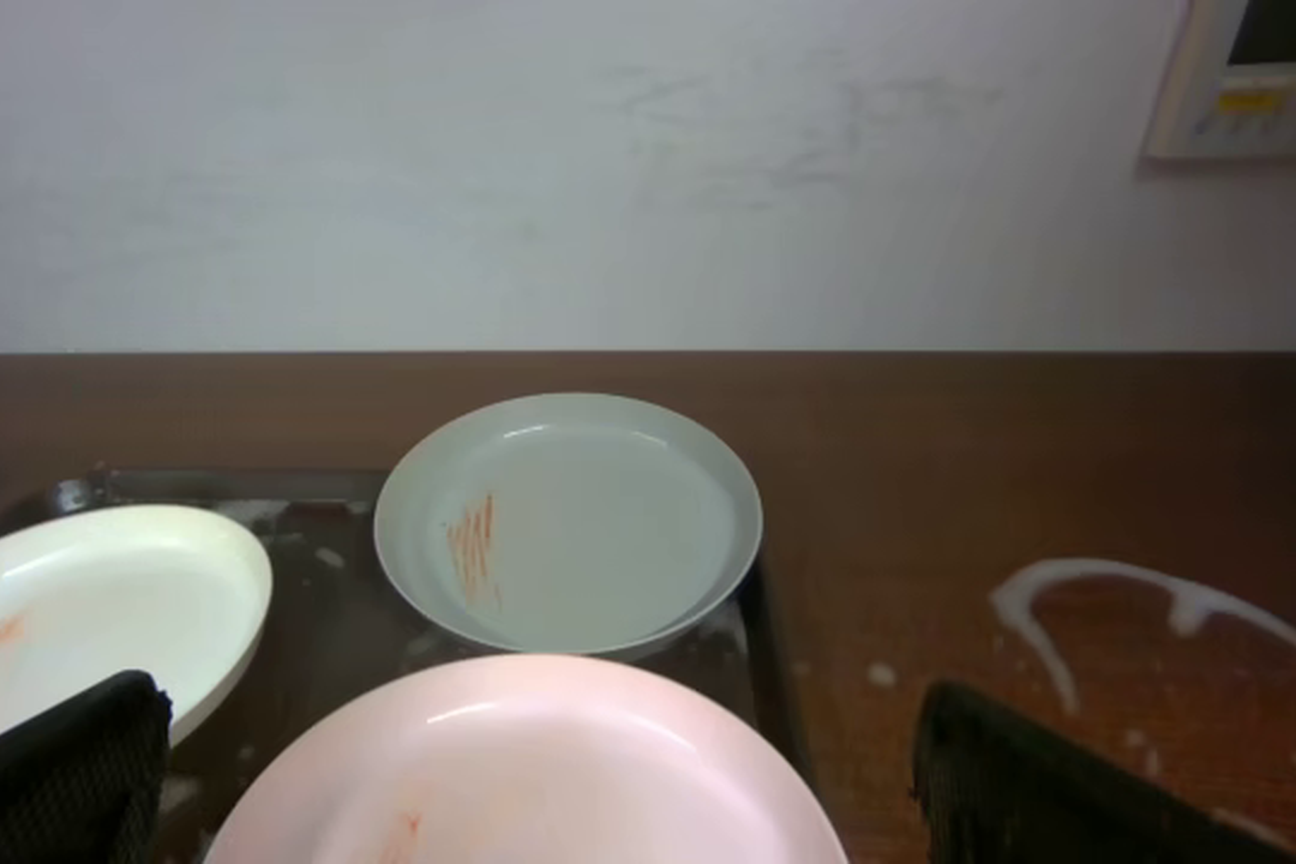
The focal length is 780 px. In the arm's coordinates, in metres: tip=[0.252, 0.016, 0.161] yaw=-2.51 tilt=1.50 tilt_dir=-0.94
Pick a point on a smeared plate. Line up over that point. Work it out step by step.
Smeared plate: pixel (572, 505)
Where the gripper would land: below the picture
Error right in the picture ~ 0.010 m
Error up in the picture ~ 0.280 m
Picture right, in the arm's axes = (cos(yaw), sin(yaw)) = (cos(-2.51), sin(-2.51)) = (-0.807, -0.590)
Picture up, in the arm's axes = (-sin(yaw), cos(yaw)) = (0.590, -0.807)
Move = error right * picture right + error up * picture up = 0.010 * (-0.807, -0.590) + 0.280 * (0.590, -0.807) = (0.157, -0.232) m
Goal = tip + move = (0.252, 0.016) + (0.157, -0.232) = (0.409, -0.216) m
Distance to move = sqrt(0.157**2 + (-0.232)**2) = 0.280 m
Lined up before the move (within 0.02 m)? 0.280 >= 0.02, so no
